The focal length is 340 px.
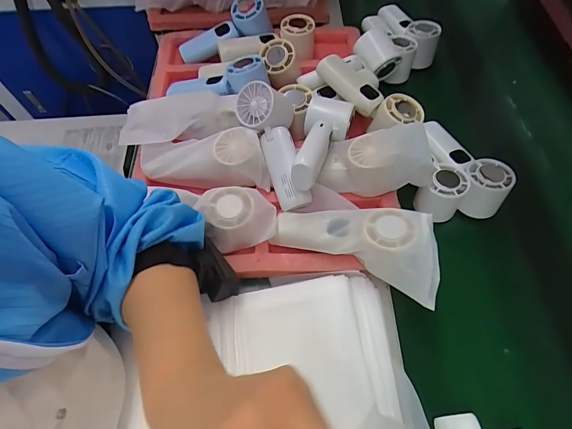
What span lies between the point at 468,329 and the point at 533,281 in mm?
105

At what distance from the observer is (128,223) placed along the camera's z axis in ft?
0.933

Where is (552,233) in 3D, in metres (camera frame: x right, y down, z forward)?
(0.354, 0.025, 0.453)

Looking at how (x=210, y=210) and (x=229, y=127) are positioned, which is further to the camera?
(x=229, y=127)

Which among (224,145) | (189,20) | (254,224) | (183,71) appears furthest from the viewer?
(189,20)

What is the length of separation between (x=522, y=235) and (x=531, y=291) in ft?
0.246

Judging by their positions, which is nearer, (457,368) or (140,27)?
(457,368)

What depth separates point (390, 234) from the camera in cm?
33.4

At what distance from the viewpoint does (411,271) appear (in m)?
0.323

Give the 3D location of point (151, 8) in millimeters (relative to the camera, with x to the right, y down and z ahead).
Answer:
(-238, -365, 603)

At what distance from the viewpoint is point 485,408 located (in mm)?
449

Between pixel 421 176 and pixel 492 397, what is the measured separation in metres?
0.314

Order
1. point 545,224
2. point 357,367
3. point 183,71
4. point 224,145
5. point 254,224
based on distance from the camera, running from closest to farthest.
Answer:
point 357,367, point 254,224, point 224,145, point 545,224, point 183,71

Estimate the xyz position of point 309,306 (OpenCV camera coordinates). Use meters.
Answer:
(0.024, 0.093, 0.346)

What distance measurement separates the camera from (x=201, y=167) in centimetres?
41.2

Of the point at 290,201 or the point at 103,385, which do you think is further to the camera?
the point at 290,201

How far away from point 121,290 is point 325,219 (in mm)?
210

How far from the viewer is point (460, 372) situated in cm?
46.9

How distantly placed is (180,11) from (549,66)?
0.869 meters

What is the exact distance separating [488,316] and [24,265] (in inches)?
20.38

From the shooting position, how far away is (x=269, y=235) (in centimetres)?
37.4

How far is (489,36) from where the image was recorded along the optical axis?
0.854 meters

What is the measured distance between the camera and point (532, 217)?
45.0 centimetres
